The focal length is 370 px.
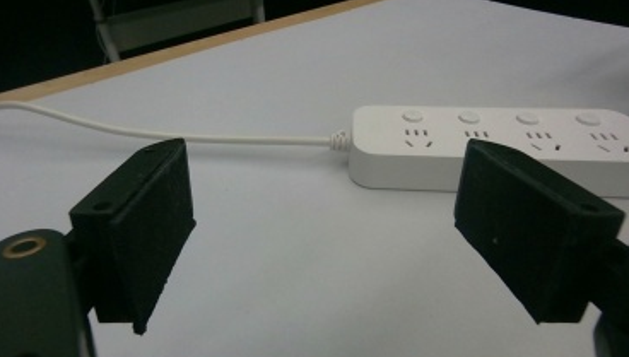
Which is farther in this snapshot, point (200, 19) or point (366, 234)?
point (200, 19)

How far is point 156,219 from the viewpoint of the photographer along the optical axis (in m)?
0.085

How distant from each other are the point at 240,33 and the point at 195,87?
0.776 feet

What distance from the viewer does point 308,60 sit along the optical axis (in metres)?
0.459

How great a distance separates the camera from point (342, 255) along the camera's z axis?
0.228 meters

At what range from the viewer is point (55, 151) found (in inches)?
12.70

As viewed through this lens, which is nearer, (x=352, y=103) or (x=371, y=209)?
(x=371, y=209)

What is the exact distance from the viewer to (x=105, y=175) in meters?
0.292

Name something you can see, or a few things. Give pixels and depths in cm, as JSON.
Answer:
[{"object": "power strip", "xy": [506, 128], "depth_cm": 27.4}]

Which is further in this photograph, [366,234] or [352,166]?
[352,166]

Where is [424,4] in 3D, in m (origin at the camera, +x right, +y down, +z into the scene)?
(0.185, -0.294, 0.630)

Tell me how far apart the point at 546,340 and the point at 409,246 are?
3.19 inches

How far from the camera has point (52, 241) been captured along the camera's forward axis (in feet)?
0.221

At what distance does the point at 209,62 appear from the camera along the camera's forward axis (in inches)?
18.41

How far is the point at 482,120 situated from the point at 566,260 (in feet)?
0.754

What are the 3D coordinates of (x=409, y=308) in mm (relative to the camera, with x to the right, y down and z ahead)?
(50, 70, 201)

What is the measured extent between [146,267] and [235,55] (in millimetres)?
445

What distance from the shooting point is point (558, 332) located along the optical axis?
189 mm
